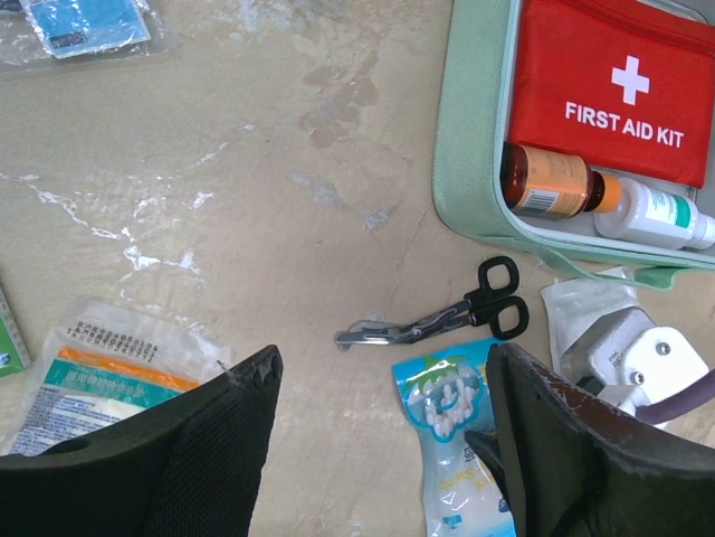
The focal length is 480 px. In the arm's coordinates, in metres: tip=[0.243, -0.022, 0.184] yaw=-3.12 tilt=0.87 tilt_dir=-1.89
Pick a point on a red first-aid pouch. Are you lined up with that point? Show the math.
Red first-aid pouch: pixel (618, 60)
Spot straight below the gripper: (306, 304)
Error right in the image: about 0.227 m
Error up in the image: about 0.179 m
Image right, in the arm's axes = (cos(yaw), sin(yaw)) = (cos(-3.12), sin(-3.12)) = (-1.000, -0.022)
Image up, in the arm's axes = (-sin(yaw), cos(yaw)) = (0.022, -1.000)
Move = error right * image right + error up * image up = 0.227 * (-1.000, -0.022) + 0.179 * (0.022, -1.000) = (-0.223, -0.184) m
New position = tip + move = (0.243, -0.022) + (-0.223, -0.184) = (0.020, -0.206) m
Distance to move = sqrt((-0.223)^2 + (-0.184)^2) = 0.289 m
Lined up (within 0.02 m)? 0.289 >= 0.02, so no
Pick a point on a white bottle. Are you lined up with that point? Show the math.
White bottle: pixel (657, 218)
Spot straight below the gripper: (306, 304)
Error right in the image: about 0.242 m
Error up in the image: about 0.059 m
Image right, in the arm's axes = (cos(yaw), sin(yaw)) = (cos(-3.12), sin(-3.12)) = (-1.000, -0.022)
Image up, in the arm's axes = (-sin(yaw), cos(yaw)) = (0.022, -1.000)
Move = error right * image right + error up * image up = 0.242 * (-1.000, -0.022) + 0.059 * (0.022, -1.000) = (-0.241, -0.064) m
New position = tip + move = (0.243, -0.022) + (-0.241, -0.064) = (0.002, -0.086) m
Distance to move = sqrt((-0.241)^2 + (-0.064)^2) = 0.249 m
Lined up (within 0.02 m)? 0.249 >= 0.02, so no
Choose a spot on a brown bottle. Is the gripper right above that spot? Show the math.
Brown bottle: pixel (552, 187)
Spot straight below the gripper: (306, 304)
Error right in the image: about 0.149 m
Error up in the image: about 0.076 m
Image right, in the arm's axes = (cos(yaw), sin(yaw)) = (cos(-3.12), sin(-3.12)) = (-1.000, -0.022)
Image up, in the arm's axes = (-sin(yaw), cos(yaw)) = (0.022, -1.000)
Move = error right * image right + error up * image up = 0.149 * (-1.000, -0.022) + 0.076 * (0.022, -1.000) = (-0.147, -0.079) m
New position = tip + move = (0.243, -0.022) + (-0.147, -0.079) = (0.096, -0.101) m
Distance to move = sqrt((-0.147)^2 + (-0.079)^2) = 0.167 m
Lined up (within 0.02 m)? 0.167 >= 0.02, so no
